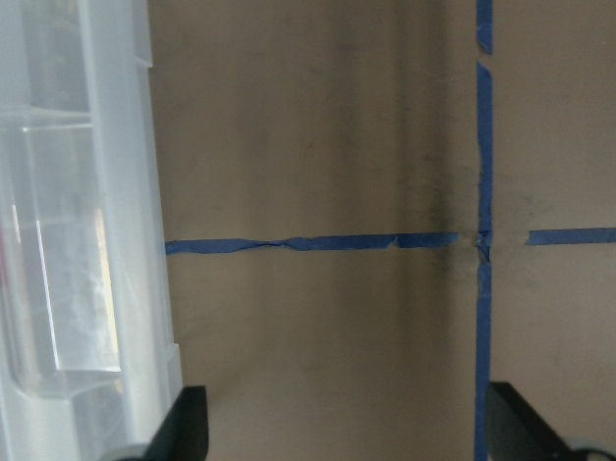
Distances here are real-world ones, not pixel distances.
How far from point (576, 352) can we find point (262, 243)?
230 millimetres

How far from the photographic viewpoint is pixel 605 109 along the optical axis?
0.286 m

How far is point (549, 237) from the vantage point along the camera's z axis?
0.989 feet

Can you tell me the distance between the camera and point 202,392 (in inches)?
5.64

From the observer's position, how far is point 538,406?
32.1cm

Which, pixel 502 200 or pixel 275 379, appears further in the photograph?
pixel 275 379

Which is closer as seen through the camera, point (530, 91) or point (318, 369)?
point (530, 91)

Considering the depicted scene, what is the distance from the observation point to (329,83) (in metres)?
0.297

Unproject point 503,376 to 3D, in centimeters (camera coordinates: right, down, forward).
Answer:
(13.8, 10.3, 31.9)

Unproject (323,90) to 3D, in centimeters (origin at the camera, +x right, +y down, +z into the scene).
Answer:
(1.0, -9.2, 29.8)

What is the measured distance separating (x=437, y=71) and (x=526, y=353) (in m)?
0.202

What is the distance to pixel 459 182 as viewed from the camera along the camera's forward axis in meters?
0.300

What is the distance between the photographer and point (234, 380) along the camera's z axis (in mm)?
336

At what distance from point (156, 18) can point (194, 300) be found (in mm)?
194

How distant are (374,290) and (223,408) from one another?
144 mm

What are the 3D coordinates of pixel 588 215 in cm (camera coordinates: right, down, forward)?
(18.5, -1.0, 29.7)

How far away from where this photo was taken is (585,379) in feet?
1.033

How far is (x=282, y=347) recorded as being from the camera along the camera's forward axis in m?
0.329

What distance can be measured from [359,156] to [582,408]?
0.238 m

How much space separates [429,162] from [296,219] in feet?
0.319
